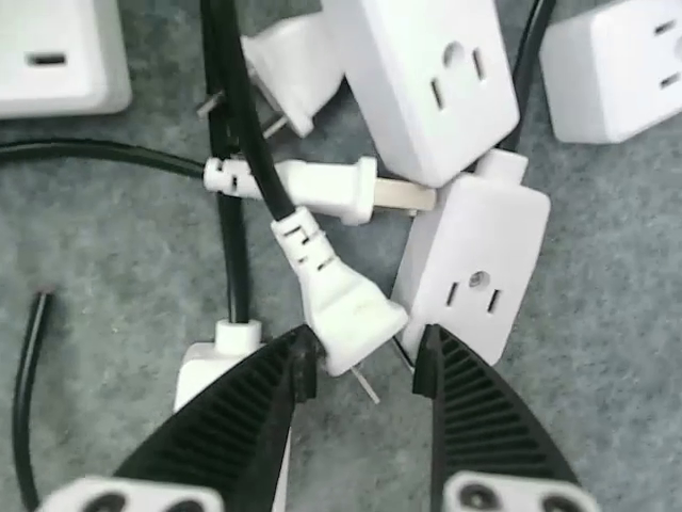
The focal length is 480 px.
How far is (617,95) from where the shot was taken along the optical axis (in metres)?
0.110

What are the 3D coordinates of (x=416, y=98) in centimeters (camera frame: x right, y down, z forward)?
(1.3, -3.2, 9.7)

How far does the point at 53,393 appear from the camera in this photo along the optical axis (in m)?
0.128

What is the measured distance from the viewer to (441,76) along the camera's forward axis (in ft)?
0.321

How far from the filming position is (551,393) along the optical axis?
6.51 inches

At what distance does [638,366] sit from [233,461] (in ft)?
0.492

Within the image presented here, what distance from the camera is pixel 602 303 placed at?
158mm

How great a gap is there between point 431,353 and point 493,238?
3.4cm

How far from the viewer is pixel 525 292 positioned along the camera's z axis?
15.0cm

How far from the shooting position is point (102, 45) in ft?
0.295

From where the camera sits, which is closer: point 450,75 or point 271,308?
point 450,75

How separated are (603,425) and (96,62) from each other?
0.190 meters

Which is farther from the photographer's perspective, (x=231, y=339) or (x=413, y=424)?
(x=413, y=424)

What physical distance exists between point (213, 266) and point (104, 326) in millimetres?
32

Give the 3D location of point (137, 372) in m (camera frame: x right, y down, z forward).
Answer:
(-0.058, 0.032, 0.132)

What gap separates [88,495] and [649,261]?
163 mm

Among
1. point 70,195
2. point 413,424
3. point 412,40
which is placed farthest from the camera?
point 413,424

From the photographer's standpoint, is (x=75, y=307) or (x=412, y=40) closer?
(x=412, y=40)

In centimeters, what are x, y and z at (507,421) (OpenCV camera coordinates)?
(2.9, 3.1, 9.0)

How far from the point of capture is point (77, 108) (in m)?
0.092

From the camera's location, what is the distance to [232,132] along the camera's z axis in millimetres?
114

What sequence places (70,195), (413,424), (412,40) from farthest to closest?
(413,424), (70,195), (412,40)

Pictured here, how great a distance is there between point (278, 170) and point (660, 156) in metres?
0.115
